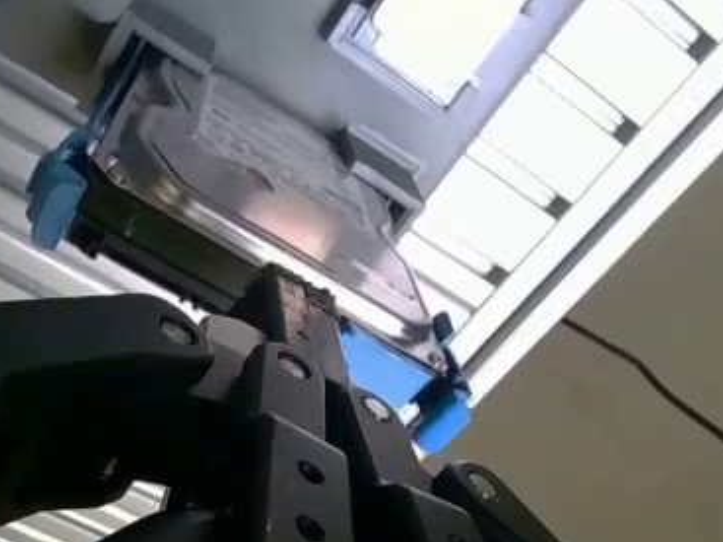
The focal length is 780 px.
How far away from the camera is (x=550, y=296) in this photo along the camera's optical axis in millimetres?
375

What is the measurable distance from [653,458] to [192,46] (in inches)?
56.92

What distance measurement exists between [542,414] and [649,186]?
114.5cm

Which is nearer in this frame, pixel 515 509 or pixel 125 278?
pixel 515 509

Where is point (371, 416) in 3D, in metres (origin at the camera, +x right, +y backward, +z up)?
(0.001, -0.124, -0.023)

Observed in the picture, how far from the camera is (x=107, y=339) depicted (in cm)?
9.8

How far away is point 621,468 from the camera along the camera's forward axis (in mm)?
1523

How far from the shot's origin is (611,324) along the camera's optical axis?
1.358 meters

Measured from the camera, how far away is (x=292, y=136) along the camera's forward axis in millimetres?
282

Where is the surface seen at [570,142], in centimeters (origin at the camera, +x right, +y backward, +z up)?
(8.5, -34.3, 5.2)

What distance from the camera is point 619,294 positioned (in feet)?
4.373

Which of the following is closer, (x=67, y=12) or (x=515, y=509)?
(x=515, y=509)

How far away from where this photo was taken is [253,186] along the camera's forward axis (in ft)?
0.663

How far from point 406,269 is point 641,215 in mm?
167

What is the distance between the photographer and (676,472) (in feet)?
5.062

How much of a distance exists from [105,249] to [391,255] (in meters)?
0.090

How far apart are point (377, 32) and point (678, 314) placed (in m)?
1.193

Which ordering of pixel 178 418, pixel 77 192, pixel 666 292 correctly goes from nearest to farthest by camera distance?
pixel 178 418
pixel 77 192
pixel 666 292

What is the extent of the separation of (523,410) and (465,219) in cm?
114.0

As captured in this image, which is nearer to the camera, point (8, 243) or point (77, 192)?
point (77, 192)

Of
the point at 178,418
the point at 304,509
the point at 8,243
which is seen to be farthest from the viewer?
the point at 8,243

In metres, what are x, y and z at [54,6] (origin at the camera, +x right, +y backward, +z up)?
(-0.116, -0.291, 0.100)

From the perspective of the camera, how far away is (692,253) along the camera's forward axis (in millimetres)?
1310
